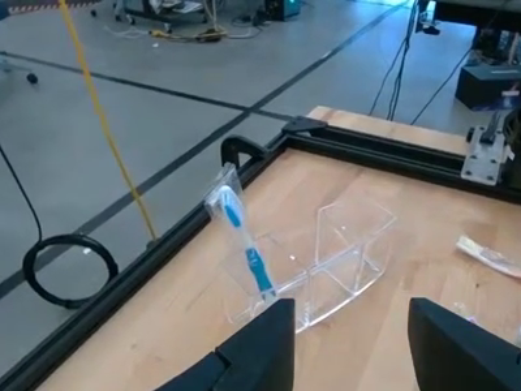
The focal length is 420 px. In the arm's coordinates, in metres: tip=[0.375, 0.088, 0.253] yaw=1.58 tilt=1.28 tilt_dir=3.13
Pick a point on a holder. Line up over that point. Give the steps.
Holder: pixel (339, 254)
Spot straight below the gripper: below the picture
Error right in the picture ≈ 0.033 m
Error up in the picture ≈ 0.316 m
Picture right, in the arm's axes = (cos(yaw), sin(yaw)) = (cos(1.58), sin(1.58)) = (-0.009, 1.000)
Picture up, in the arm's axes = (-sin(yaw), cos(yaw)) = (-1.000, -0.009)
Move = error right × picture right + error up × picture up = 0.033 × (-0.009, 1.000) + 0.316 × (-1.000, -0.009) = (-0.316, 0.030) m
New position = tip + move = (0.375, 0.088) + (-0.316, 0.030) = (0.059, 0.118) m
Distance to move = √((-0.316)² + 0.030²) = 0.317 m
Lined up to begin with (within 0.02 m)? 0.317 ≥ 0.02, so no
